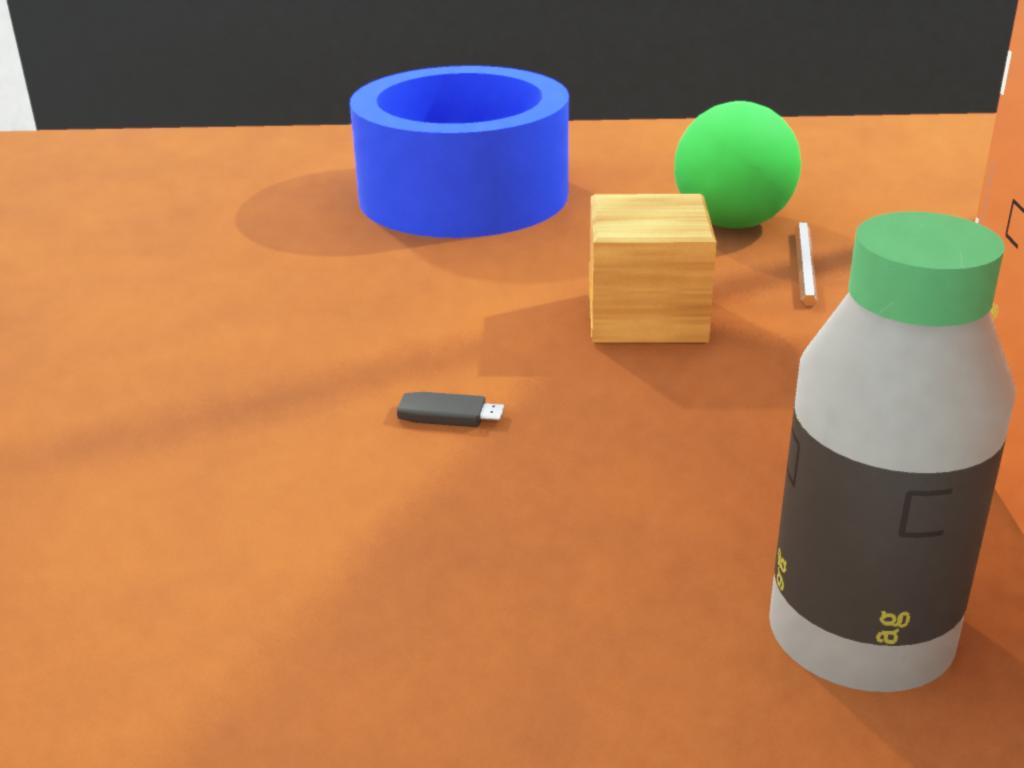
How far does the block at pixel (651, 269) lie from the point of view of this shot (inches)? Roughly is fine. Number only.
17

How far does the bottle at pixel (894, 457) lie from the point of view of this shot (inches)? Roughly is fine. Number only.
10

How far does the ball at pixel (739, 163) lie from the point of view of this shot (inches)? Roughly is fine. Number only.
19

How far does the spot at pixel (653, 199) lie from the point of view of this shot (inches)? Roughly is fine. Number only.
17

How far does the spot at pixel (990, 395) lie from the point of view of this shot (inches)? Roughly is fine. Number only.
10

How far does the spot at pixel (602, 490) lie from the point of view of this shot (inches)? Roughly is fine. Number only.
14

